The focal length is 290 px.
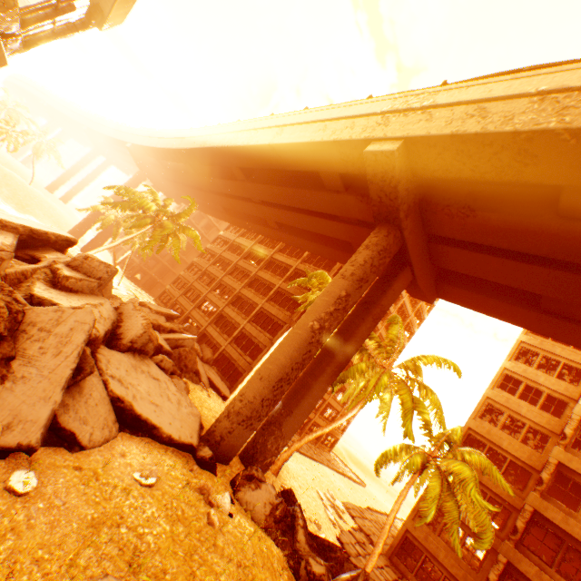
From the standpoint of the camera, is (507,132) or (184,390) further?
(184,390)

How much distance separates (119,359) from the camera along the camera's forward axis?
10.4 m

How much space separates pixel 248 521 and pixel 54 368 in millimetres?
7272

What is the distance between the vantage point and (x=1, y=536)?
449cm

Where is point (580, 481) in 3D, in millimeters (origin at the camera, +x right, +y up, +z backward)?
(15780, -10397, -15805)

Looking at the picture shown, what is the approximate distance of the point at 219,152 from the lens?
25.3 metres

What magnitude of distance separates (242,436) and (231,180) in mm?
23797

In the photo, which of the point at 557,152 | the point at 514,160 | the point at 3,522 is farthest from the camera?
the point at 514,160

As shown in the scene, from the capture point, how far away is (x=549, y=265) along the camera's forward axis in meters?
12.4

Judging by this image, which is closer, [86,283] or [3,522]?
[3,522]

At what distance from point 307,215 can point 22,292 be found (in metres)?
18.5

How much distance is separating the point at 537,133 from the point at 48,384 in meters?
14.7

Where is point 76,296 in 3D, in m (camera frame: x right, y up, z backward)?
(-7.61, -0.21, -10.34)

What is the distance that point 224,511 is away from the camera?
8.65 meters

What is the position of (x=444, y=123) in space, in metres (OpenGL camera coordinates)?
(5.91, 6.44, -11.16)

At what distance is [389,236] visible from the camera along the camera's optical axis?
14.4 metres

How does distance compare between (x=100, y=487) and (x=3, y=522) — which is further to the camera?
(x=100, y=487)

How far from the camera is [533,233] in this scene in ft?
37.9

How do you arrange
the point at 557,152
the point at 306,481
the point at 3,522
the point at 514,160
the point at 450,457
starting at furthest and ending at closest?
the point at 306,481, the point at 450,457, the point at 514,160, the point at 557,152, the point at 3,522

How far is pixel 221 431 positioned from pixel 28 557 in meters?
7.79

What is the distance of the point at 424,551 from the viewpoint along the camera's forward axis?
20.5 meters

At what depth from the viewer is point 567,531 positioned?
48.8 feet

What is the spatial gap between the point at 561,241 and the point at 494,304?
6.21 metres
